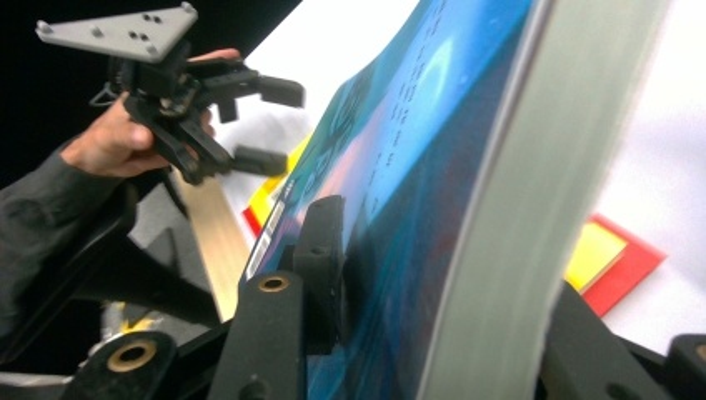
**Which one is more distant from the lens: the spot at 114,149 or the spot at 600,312?**
the spot at 114,149

**How far off is the spot at 651,337 from whoever took this picture? A rough figure will do.**
0.17 m

**What is the distance between the camera and the spot at 260,192? A rough figure will do.**
0.31 m

**How far off is the spot at 223,375 from whoever took this picture? A rough figure will do.**
0.05 m

**Please compute the straight-line distance between the spot at 260,192 and the spot at 558,139. A rough figure will do.**
0.28 m

**From where the camera stands, is the spot at 558,139 or the spot at 112,142 closer?**
the spot at 558,139

**Tell me the distance between the spot at 114,149 and the spot at 651,337. A rough figure will do.**
0.37 m

